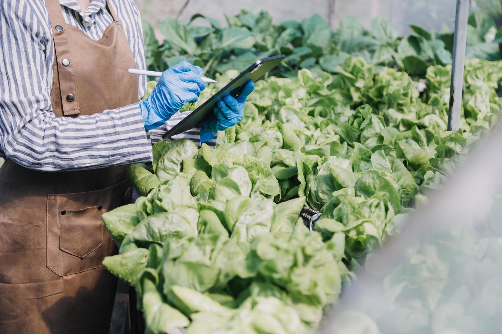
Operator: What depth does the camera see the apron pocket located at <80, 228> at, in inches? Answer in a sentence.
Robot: Measured from the camera, the apron pocket located at <80, 228> is 49.0 inches away.
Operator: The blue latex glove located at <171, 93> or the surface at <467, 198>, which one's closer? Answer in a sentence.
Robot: Of the blue latex glove located at <171, 93> and the surface at <467, 198>, the one nearer the lens is the surface at <467, 198>.
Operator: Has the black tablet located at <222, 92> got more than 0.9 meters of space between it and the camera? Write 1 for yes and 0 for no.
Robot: 1
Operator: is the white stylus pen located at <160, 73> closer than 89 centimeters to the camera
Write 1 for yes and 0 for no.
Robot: 0
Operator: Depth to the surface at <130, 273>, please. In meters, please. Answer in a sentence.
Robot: From the lens, the surface at <130, 273> is about 0.949 meters away.
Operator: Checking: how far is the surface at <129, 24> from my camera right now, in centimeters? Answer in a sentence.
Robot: In camera coordinates, the surface at <129, 24> has a depth of 137.6 centimeters.
